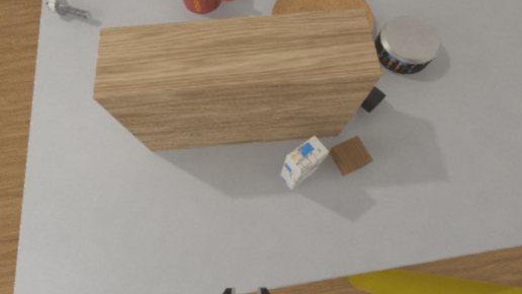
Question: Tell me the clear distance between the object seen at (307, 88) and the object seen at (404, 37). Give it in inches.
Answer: 3.5

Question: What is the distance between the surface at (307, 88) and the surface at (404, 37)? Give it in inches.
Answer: 9.4

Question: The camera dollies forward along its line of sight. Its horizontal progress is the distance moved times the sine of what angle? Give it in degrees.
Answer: 20

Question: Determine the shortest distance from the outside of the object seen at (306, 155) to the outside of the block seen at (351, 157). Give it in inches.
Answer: 1.3

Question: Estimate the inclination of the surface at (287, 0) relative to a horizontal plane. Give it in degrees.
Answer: 20

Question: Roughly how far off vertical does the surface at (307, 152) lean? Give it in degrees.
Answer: 90

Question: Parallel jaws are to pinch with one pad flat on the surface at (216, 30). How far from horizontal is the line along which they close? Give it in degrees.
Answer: 90

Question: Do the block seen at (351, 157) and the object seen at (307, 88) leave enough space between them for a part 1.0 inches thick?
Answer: No

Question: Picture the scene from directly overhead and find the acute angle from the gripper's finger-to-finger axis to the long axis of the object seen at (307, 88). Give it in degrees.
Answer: 4

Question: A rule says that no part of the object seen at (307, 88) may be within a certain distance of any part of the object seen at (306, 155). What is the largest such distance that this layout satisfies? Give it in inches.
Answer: 1.2

